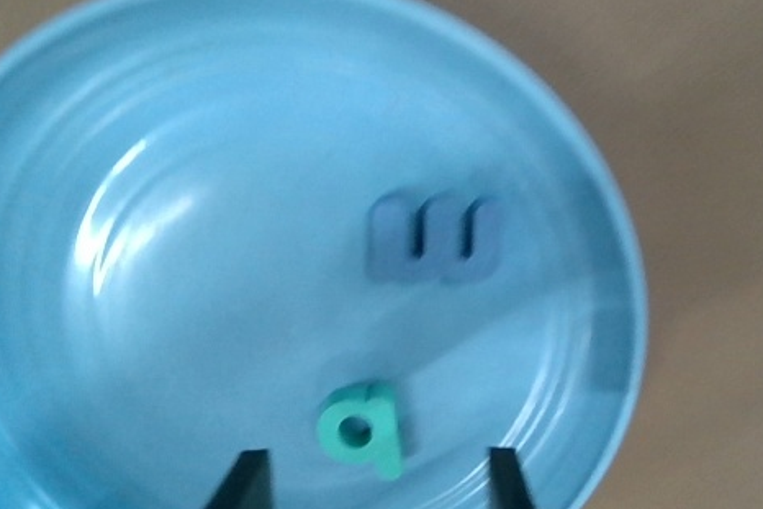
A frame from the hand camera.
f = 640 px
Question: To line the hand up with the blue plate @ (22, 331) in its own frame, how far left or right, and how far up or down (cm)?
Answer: Left: 10.1 centimeters and up: 3.5 centimeters

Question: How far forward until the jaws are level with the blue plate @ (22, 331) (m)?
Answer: About 0.015 meters

